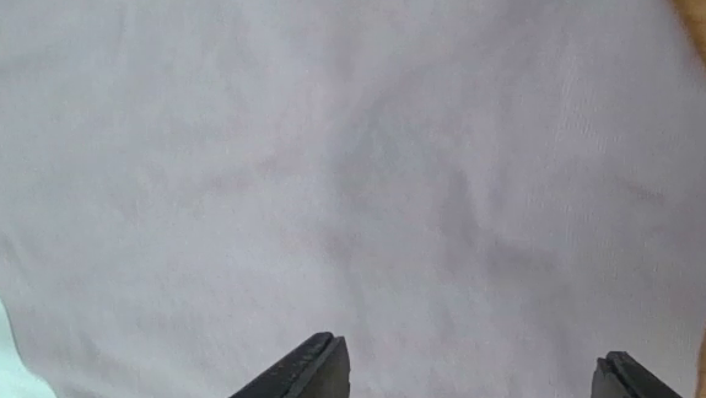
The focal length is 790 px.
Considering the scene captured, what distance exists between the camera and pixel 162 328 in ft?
0.78

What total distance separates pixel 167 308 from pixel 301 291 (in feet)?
0.15

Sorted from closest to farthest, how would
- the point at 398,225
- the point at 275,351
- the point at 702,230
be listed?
the point at 702,230, the point at 398,225, the point at 275,351

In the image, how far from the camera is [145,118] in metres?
0.23

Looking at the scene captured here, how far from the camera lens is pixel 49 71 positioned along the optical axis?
9.52 inches

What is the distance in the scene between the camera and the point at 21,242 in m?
0.26

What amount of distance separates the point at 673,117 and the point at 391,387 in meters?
0.10

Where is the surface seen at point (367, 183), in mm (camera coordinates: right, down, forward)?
(4, -4, 203)

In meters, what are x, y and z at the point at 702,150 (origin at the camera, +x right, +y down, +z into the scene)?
(0.077, -0.011, 0.167)

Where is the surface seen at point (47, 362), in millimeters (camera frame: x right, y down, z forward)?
(-94, 52, 260)

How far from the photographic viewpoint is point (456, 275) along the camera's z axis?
0.20m

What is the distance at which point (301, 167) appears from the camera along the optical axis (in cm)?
21.1

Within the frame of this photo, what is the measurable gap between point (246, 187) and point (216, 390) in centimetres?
6.1

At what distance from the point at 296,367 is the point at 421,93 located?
85 millimetres

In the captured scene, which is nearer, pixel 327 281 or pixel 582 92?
pixel 582 92

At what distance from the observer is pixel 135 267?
9.39 inches

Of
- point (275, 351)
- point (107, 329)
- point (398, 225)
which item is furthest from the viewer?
point (107, 329)

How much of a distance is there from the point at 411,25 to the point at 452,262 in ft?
0.19

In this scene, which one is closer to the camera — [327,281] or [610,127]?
[610,127]

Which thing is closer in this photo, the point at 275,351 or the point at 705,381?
the point at 705,381

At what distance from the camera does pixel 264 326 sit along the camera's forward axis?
0.22 m

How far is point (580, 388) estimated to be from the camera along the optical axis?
0.18 metres

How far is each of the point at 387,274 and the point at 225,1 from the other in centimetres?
8.1
